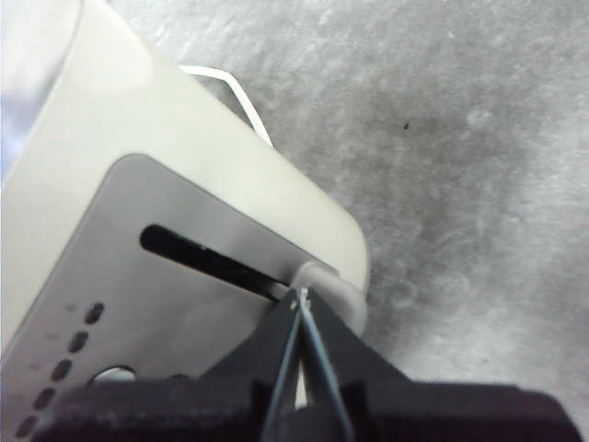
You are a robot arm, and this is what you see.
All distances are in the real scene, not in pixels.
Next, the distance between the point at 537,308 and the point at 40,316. 178mm
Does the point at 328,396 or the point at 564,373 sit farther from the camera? The point at 564,373
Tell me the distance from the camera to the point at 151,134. 102mm
